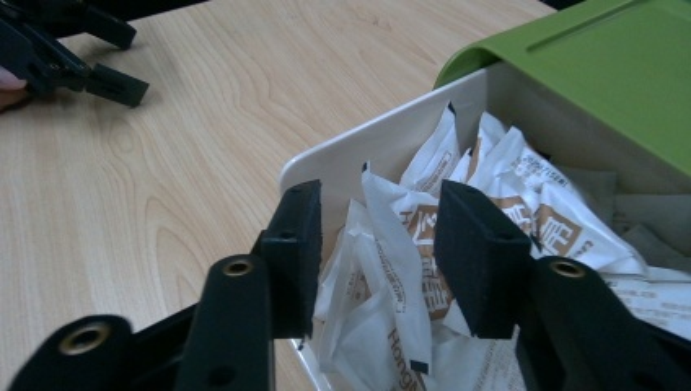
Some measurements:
I need the depth offset of point (93, 294) relative to the upright sachet at (400, 269), please. (Unit: centimetres) Just the number.
8.9

quick q: the white sachets at (422, 245) under 5 cm from the cam? Return a boolean.
False

Between the upright sachet at (400, 269) and the white sachets at (422, 245), what's the distance? (Unit: centimetres) Just the number.
1.1

Can you measure point (610, 93) to point (62, 258)? (Unit: centimetres) Just the number.
29.2

What's the depth of point (610, 93) in this frame? (Unit: centimetres) Just the number.
12.2

What distance is point (211, 103) from the camera at? (Unit: centimetres) Just the number.
30.6

As seen in the photo, which lies farther from the camera: point (668, 276) or point (93, 43)?
point (93, 43)

Point (62, 258) and point (110, 95): which is further from the camera?
point (110, 95)

